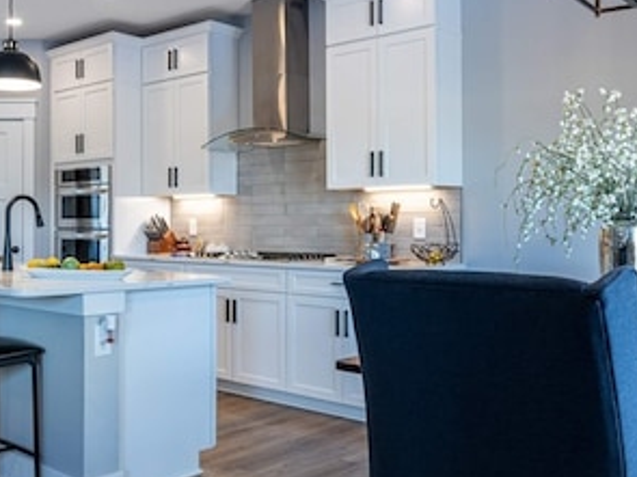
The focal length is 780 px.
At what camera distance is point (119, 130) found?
19.6 ft

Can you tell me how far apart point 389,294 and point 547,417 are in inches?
13.5

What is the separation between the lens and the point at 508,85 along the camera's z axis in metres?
4.66

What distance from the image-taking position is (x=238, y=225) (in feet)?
19.5

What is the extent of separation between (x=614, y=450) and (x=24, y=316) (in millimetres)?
2551

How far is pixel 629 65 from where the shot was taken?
4278 mm

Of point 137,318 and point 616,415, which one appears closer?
point 616,415

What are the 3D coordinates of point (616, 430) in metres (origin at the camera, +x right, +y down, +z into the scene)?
(0.47, 0.31, 1.35)

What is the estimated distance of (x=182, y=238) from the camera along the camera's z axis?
628cm

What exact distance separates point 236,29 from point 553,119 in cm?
250

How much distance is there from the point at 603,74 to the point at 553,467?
3373mm

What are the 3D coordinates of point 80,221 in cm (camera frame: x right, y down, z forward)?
(-195, -14, 614)

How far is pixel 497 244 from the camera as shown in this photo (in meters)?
4.72

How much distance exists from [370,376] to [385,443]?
14 centimetres

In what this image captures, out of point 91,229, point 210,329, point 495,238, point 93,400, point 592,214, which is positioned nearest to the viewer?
point 592,214

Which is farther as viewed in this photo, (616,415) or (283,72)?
(283,72)

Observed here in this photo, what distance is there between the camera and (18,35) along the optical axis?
6.24m

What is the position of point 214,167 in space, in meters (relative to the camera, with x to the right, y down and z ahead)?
(-0.79, -0.54, 5.77)

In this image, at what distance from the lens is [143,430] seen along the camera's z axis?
127 inches

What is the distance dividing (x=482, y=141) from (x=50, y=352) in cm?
285

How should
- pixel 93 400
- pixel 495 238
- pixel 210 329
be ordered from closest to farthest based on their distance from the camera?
pixel 93 400
pixel 210 329
pixel 495 238

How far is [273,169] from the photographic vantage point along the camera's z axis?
5.75 m
